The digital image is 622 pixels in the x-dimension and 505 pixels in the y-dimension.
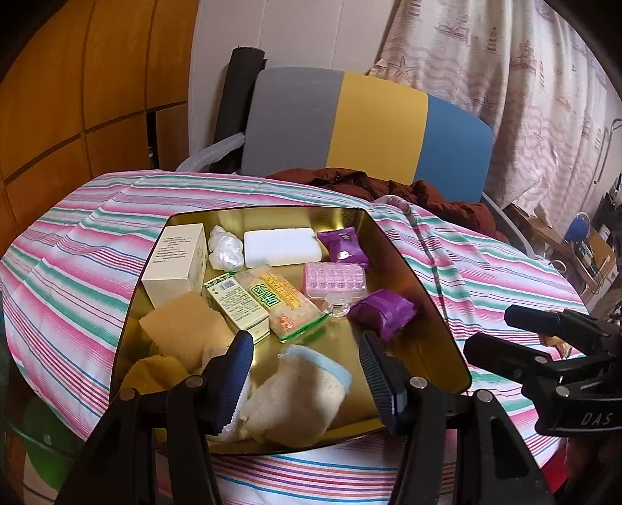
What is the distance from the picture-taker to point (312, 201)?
44.1 centimetres

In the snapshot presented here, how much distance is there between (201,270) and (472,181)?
3.728 ft

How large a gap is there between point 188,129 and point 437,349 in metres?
1.581

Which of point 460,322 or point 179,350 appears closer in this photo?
point 179,350

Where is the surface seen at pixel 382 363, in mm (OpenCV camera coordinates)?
(31, 37, 88)

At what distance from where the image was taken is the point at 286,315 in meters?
0.215

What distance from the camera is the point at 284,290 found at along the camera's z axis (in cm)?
24.1

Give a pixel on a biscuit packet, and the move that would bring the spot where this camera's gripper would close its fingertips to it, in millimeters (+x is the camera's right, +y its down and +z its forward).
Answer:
(284, 307), offset (-20, -1, 91)

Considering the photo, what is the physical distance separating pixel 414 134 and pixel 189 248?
3.187 ft

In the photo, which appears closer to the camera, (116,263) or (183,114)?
(116,263)

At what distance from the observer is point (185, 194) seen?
424 millimetres

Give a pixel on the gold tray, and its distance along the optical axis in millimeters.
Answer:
(404, 268), 248 millimeters

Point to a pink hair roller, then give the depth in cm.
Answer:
[335,281], 24.6 cm

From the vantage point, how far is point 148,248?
0.297 metres

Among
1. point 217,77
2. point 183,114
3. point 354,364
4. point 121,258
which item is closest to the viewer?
point 354,364

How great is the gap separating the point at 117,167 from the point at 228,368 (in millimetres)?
1091

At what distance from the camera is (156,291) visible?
7.64 inches

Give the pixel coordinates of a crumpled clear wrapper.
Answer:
(224,249)

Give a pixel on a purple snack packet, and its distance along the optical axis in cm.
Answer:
(342, 249), 29.2 cm

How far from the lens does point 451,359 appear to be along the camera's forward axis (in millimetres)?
175

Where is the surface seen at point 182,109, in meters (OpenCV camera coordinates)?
(-0.705, -0.926, 1.000)

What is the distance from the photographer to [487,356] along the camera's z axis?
0.092m

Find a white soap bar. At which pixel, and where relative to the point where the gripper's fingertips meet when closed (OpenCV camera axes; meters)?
(281, 246), offset (-0.030, -0.067, 0.170)
